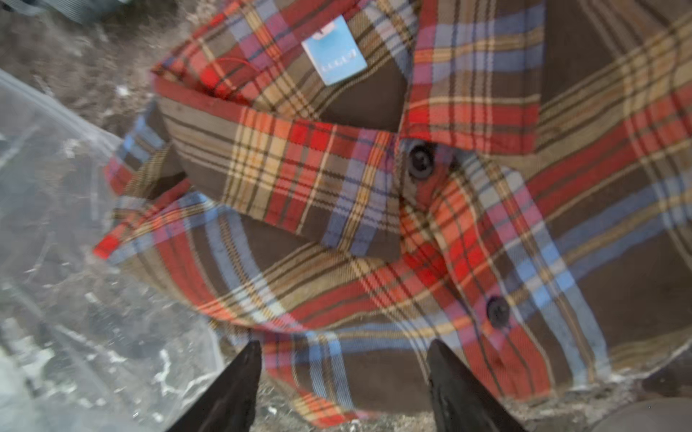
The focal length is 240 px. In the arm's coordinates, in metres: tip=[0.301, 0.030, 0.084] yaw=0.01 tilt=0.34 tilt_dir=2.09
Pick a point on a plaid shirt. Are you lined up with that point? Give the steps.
Plaid shirt: pixel (342, 258)
Going straight down, the gripper lands at: (353, 315)
Offset right in the picture ≈ -0.005 m
Offset up in the picture ≈ 0.027 m
Picture right, in the arm's axes = (cos(yaw), sin(yaw)) = (cos(0.01), sin(0.01)) = (1.000, 0.010)
Picture up, in the arm's axes = (-sin(yaw), cos(yaw)) = (-0.010, 1.000)
Move = offset right * picture right + offset up * picture up = -0.005 * (1.000, 0.010) + 0.027 * (-0.010, 1.000) = (-0.005, 0.027) m
Target = tip + move = (0.301, 0.030) + (-0.005, 0.027) = (0.296, 0.057) m
Distance to move = sqrt((-0.005)^2 + 0.027^2) = 0.027 m
Lined up (within 0.02 m)? 0.027 >= 0.02, so no
